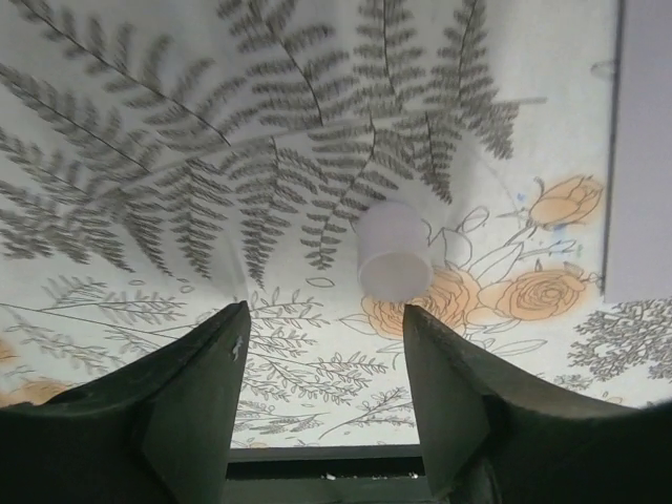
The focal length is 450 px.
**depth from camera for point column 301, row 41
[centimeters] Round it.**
10 centimeters.

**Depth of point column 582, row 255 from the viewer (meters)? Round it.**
0.14 meters.

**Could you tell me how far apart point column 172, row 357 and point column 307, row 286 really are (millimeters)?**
63 millimeters.

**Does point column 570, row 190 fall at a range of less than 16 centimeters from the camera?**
Yep.

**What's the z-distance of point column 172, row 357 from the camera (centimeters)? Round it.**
10 centimeters.

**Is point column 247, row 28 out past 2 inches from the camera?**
Yep.

